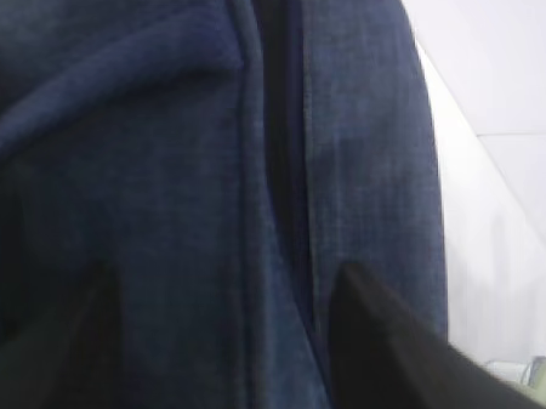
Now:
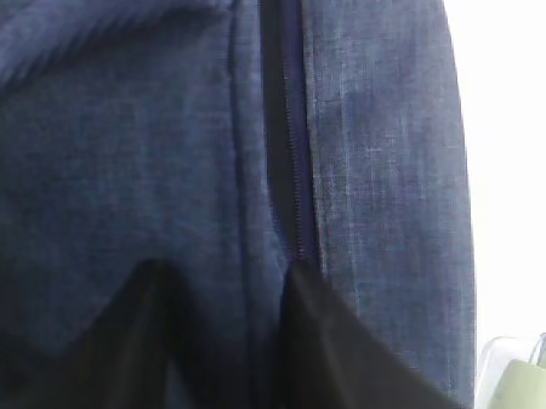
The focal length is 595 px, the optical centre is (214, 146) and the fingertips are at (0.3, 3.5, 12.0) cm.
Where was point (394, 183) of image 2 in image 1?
[378, 219]
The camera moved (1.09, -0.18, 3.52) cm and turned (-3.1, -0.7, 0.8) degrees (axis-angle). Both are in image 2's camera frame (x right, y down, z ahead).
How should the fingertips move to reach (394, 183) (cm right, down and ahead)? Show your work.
Same point in image 1: (378, 219)
Lens distortion: small
Corrected for the turn = (378, 219) rotated by (3.1, 0.7, -0.8) degrees = (386, 184)
Parallax in x = 386 - 394 = -8 px, too small to triangulate
Depth ≈ 11.6 cm
Right of the camera = (x - centre x) × depth / focal length = (394 - 214) × 11.6 / 595 = 3.5 cm
Down from the camera = (y - centre y) × depth / focal length = (183 - 146) × 11.6 / 595 = 0.7 cm
Offset = (right, down, depth) - fingertips = (3.5, 0.7, 11.6) - (0.3, 3.5, 12.0) = (3.2, -2.8, -0.4) cm
Would the fingertips close on that exact spot? no
